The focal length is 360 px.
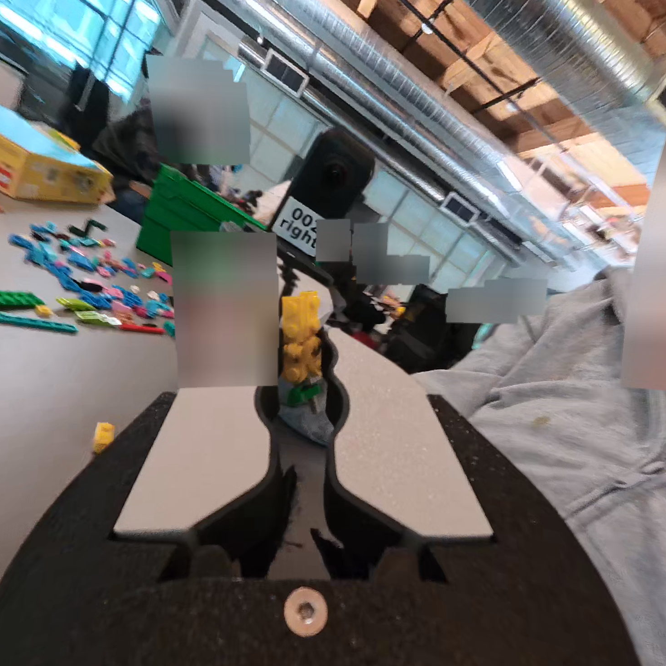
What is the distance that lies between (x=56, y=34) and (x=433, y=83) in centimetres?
441.5

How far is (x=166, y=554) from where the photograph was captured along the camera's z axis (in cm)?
5.4

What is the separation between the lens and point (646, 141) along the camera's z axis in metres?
2.903

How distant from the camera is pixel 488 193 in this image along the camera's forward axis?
17.448 ft

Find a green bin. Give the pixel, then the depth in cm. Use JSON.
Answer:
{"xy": [187, 211], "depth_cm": 55.3}

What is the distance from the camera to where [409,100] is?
4.663 metres

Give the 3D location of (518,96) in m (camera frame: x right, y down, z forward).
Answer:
(1.991, -2.539, 4.405)

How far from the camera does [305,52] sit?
15.617 feet

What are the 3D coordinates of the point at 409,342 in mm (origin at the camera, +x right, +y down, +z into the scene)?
(578, 99, 2893)

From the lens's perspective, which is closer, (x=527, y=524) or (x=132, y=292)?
(x=527, y=524)

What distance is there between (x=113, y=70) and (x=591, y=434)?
249.70 inches

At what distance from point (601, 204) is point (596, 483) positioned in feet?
19.277

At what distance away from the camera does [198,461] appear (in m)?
0.071

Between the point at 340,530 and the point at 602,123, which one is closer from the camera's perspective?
the point at 340,530

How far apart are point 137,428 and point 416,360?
2.761 meters

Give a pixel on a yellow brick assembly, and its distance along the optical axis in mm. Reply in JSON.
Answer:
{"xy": [300, 317], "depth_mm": 129}

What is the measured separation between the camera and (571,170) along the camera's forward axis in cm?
481.9

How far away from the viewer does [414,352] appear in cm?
276.4
